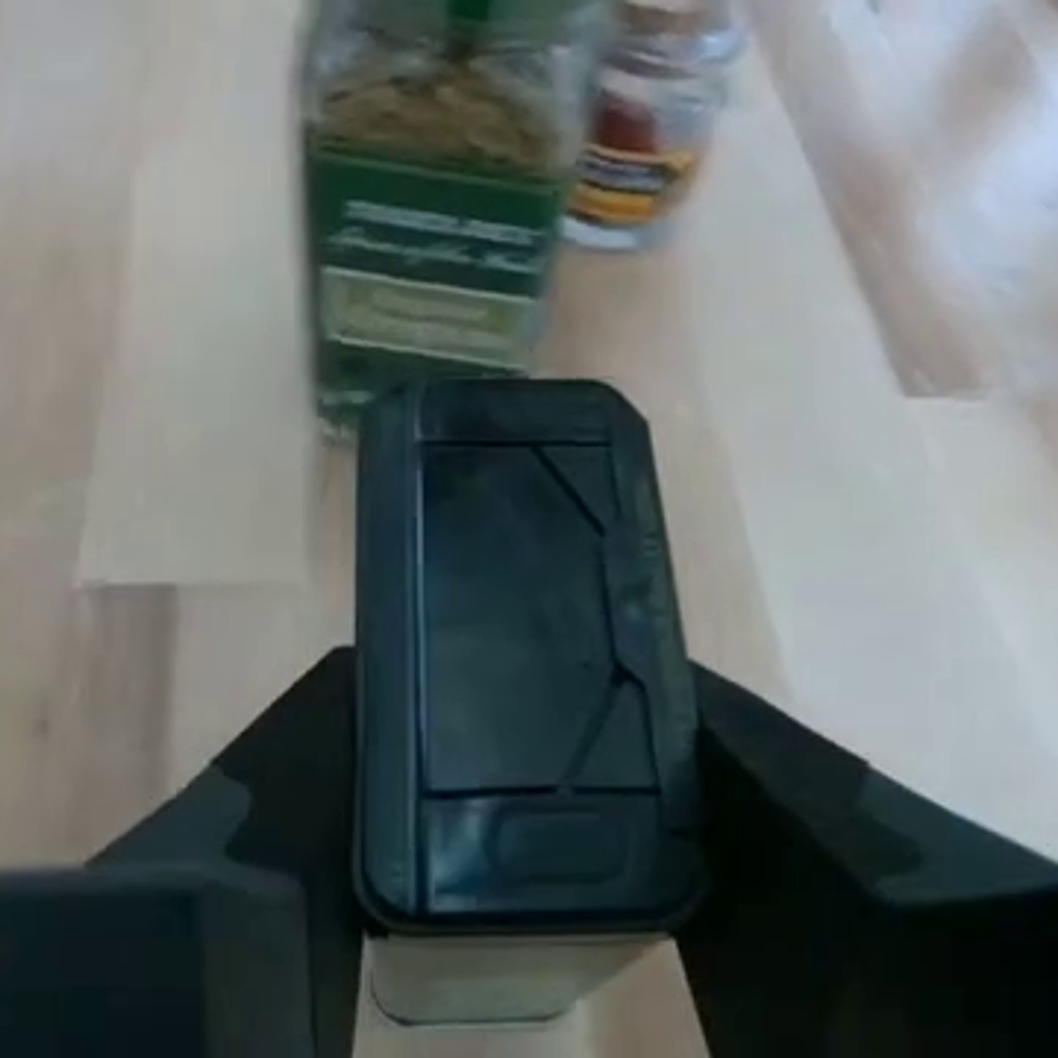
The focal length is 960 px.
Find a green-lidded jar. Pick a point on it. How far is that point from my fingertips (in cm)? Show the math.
Where the fingertips would meet: pixel (529, 703), depth ≈ 11.0 cm
Green-lidded jar: pixel (445, 77), depth ≈ 12.3 cm
Ahead = object depth - fingertip depth = 12.3 - 11.0 = 1.3 cm
Right of the fingertips ≈ -1.0 cm
Down from the fingertips ≈ -7.9 cm
Total distance = √(ahead² + right² + down²) = √(1.3² + (-1.0)² + (-7.9)²) = 8.1 cm
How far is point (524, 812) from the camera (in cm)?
7.8
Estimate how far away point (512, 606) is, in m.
0.087
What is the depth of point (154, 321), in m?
0.215
